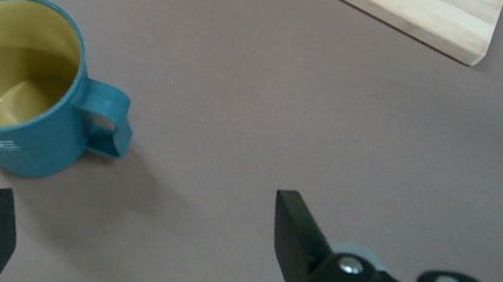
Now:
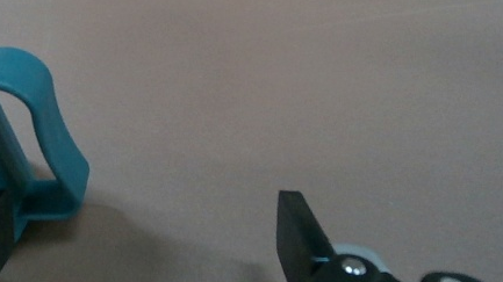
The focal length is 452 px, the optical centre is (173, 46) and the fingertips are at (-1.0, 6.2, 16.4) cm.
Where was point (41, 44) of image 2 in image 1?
out of view
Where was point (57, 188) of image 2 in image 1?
[109, 138]
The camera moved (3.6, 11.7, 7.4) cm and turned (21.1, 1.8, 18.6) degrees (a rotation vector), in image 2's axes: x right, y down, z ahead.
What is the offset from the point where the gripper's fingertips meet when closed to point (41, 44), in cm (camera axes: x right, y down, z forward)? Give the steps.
Same point in image 1: out of view, so can't triangulate
Estimated depth: about 29.0 cm
Right of the camera = (x - centre x) * depth / focal length = (41 - 173) * 29.0 / 452 = -8.5 cm
Down from the camera = (y - centre y) * depth / focal length = (44 - 46) * 29.0 / 452 = -0.1 cm
From the fingertips = (right, down, depth) - fingertips = (-8.5, -0.1, 29.0) - (-1.0, 6.2, 16.4) = (-7.5, -6.3, 12.6) cm
Is that point where the fingertips would close? no
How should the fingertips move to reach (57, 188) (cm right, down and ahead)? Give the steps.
Same point in image 1: (109, 138)
Lens distortion: small
With the camera's turn undone = (109, 138) rotated by (-21.1, -1.8, -18.6) degrees = (151, 355)
Disparity in y = 355 - 188 = 167 px
Pixels from centre = 355 - 46 = 309 px
Depth = (focal length * move down - pixels from centre * move ahead) / disparity = (452 * 11.7 - 309 * 7.4) / 167 = (5288.4 - 2286.6) / 167 = 3001.8 / 167 = 18.0 cm
Right of the camera = (x - centre x) * depth / focal length = (57 - 173) * 18.0 / 452 = -4.6 cm
Down from the camera = (y - centre y) * depth / focal length = (188 - 46) * 18.0 / 452 = 5.7 cm
From the fingertips = (right, down, depth) - fingertips = (-4.6, 5.7, 18.0) - (-1.0, 6.2, 16.4) = (-3.6, -0.5, 1.6) cm
Is that point where the fingertips would close? no
